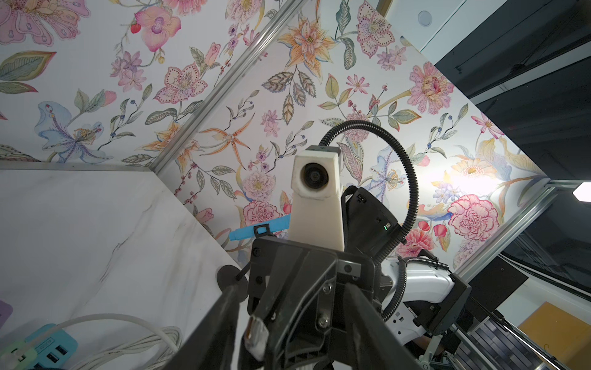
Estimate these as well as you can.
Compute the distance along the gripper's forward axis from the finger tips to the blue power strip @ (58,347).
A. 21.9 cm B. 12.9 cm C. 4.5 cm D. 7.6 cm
D.
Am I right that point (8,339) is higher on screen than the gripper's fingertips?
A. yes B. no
B.
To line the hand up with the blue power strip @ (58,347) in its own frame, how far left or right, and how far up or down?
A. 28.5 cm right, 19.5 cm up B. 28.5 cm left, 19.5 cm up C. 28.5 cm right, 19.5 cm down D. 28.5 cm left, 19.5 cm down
D.
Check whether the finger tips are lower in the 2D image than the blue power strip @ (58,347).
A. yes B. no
B.
